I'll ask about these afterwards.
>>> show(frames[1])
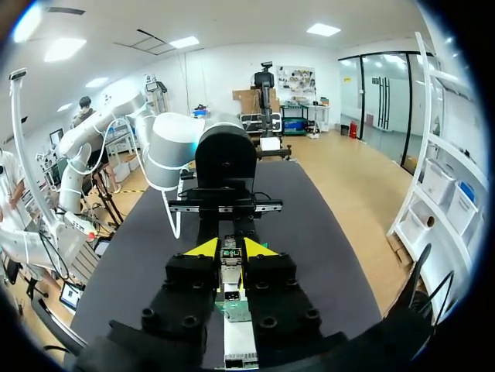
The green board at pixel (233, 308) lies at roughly 0.14 m from the camera.
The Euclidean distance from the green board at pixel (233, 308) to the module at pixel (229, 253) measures 0.09 m.
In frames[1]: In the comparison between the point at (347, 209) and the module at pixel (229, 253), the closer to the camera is the module at pixel (229, 253).
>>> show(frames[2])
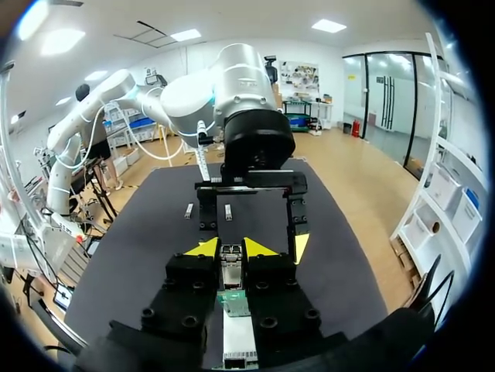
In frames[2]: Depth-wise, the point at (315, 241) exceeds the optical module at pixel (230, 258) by 0.20 m.
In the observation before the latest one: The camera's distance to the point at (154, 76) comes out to 3.33 m.
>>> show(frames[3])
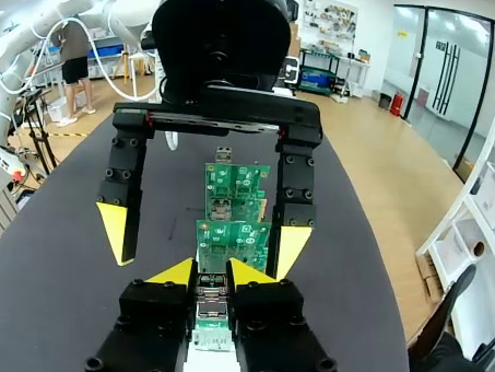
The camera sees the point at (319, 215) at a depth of 0.39 m.
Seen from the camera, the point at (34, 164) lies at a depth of 1.44 m.
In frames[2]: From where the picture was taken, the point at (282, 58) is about 3.05 m away.
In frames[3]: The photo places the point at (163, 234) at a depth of 0.32 m.
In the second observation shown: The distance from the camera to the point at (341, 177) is 1.82 m.
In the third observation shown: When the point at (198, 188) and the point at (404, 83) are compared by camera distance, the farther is the point at (404, 83).
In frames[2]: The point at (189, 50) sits 2.95 m from the camera.
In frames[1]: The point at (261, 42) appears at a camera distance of 2.91 m.
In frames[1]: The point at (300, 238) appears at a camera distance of 0.36 m.
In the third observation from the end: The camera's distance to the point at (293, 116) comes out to 3.82 m.
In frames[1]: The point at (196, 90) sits 3.57 m from the camera.
